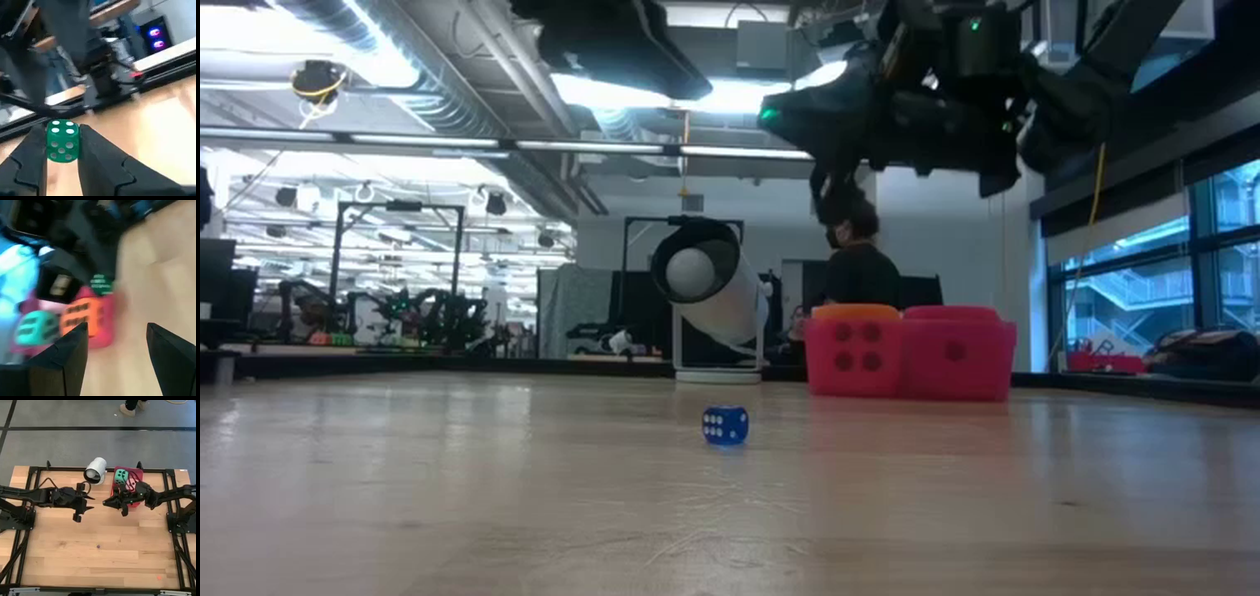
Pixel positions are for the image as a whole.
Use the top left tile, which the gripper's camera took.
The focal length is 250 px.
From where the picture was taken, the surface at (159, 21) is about 2330 mm away.
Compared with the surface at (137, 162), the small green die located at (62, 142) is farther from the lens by 22 mm.
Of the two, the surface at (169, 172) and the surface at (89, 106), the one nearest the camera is the surface at (169, 172).
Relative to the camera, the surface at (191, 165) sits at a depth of 363 mm.
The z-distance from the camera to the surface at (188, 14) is 3475 mm.
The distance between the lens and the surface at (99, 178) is 76 mm.
